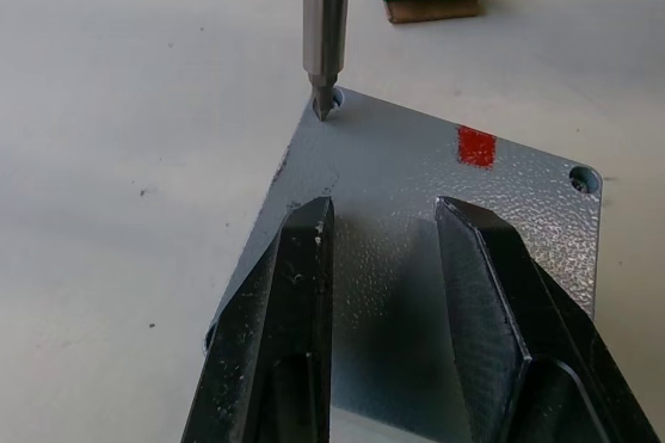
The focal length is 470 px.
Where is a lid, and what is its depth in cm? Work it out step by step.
Position in the image: (389, 235)
Opposite edges: (369, 417), (468, 128)
Size in the image = sqrt((468 - 369)^2 + (417 - 128)^2) = 305 px
Physical size ≈ 6.7 cm
Depth = focal length * physical size / size in the image = 470 * 6.7 / 305 = 10.3 cm
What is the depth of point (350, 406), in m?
0.085
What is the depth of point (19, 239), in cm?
14.4
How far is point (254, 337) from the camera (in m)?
0.062
